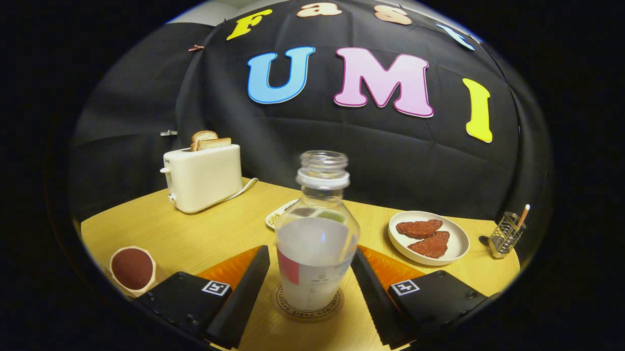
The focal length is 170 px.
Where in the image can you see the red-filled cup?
[132,268]

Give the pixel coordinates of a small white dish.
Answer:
(279,215)

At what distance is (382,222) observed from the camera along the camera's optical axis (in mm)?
351

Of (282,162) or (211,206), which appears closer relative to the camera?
(211,206)

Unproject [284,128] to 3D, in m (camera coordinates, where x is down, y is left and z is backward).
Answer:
(-0.202, 0.105, -0.596)

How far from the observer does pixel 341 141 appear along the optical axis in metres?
0.545

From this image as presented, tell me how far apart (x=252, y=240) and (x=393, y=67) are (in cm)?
70.9

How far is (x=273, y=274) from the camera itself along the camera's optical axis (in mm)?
189

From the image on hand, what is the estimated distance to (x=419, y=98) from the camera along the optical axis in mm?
420

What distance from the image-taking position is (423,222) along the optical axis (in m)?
0.322

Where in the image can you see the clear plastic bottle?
(317, 235)

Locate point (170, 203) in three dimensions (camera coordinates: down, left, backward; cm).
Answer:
(9.2, 43.2, -36.6)

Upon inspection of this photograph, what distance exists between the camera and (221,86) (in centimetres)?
63.8

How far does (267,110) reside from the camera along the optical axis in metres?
0.599

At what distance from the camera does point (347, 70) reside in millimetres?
470

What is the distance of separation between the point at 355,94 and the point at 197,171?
53.4 centimetres

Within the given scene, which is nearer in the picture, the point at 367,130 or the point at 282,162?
the point at 367,130

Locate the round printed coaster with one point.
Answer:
(310, 316)

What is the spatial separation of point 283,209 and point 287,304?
0.266 meters

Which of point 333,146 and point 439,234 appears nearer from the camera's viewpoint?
point 439,234

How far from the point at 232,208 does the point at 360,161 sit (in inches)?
16.69
